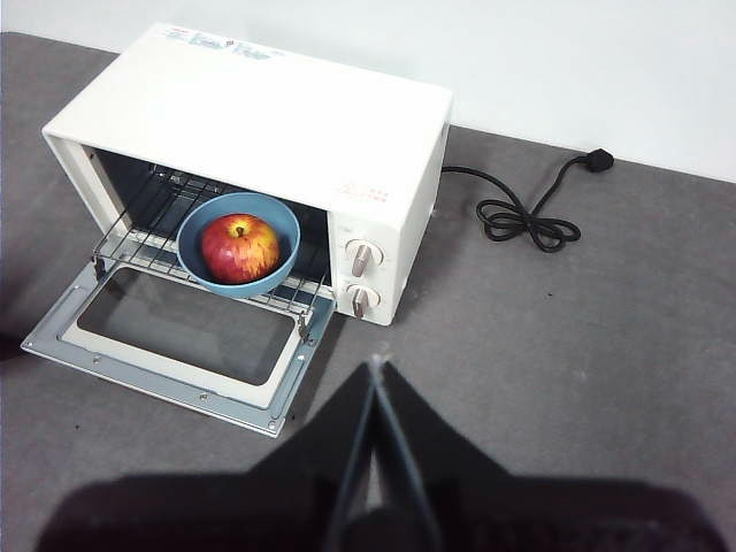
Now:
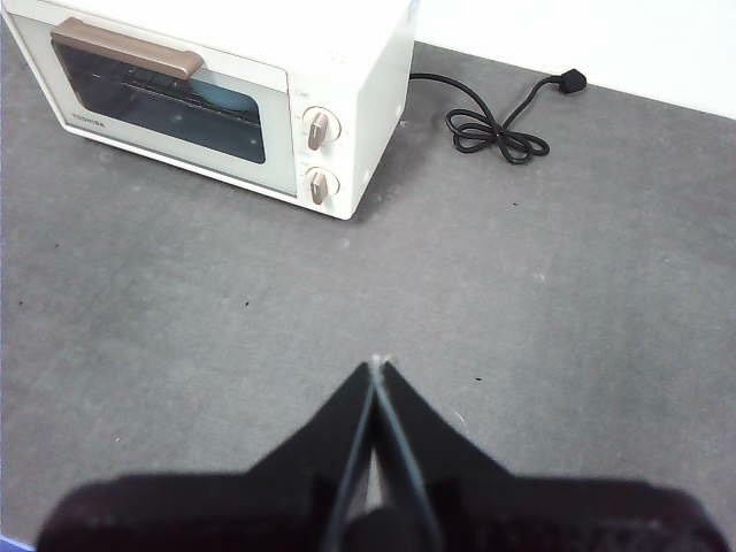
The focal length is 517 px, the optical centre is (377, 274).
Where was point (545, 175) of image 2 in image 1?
[579, 261]
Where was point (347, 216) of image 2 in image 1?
[387, 323]
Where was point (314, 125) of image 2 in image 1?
[358, 259]
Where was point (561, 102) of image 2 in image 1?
[589, 181]
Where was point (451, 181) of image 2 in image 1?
[485, 272]
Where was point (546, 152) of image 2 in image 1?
[578, 237]
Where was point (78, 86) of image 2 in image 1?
[127, 211]
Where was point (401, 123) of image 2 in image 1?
[432, 214]
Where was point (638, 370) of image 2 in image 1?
[686, 475]
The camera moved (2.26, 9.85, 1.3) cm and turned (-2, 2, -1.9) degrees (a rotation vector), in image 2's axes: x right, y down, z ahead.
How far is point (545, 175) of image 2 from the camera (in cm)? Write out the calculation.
In image 1: (579, 261)
Lens distortion: small
With the camera's turn undone = (579, 261) rotated by (2, -2, 1.9) degrees = (559, 250)
Disparity in y = 250 − 175 = 75 px
Pixels from centre = 250 − 274 = -24 px
Depth = (focal length × move down − pixels from centre × move ahead) / disparity = (517 × 9.85 − (-24) × 1.3) / 75 = (5092.45 − (-31.2)) / 75 = 5123.65 / 75 = 68.3 cm
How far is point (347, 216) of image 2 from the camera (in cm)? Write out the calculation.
In image 1: (387, 323)
Lens distortion: small
With the camera's turn undone = (387, 323) rotated by (2, -2, 1.9) degrees = (368, 305)
Disparity in y = 305 − 216 = 89 px
Pixels from centre = 305 − 274 = 31 px
Depth = (focal length × move down − pixels from centre × move ahead) / disparity = (517 × 9.85 − 31 × 1.3) / 89 = (5092.45 − 40.3) / 89 = 5052.15 / 89 = 56.8 cm
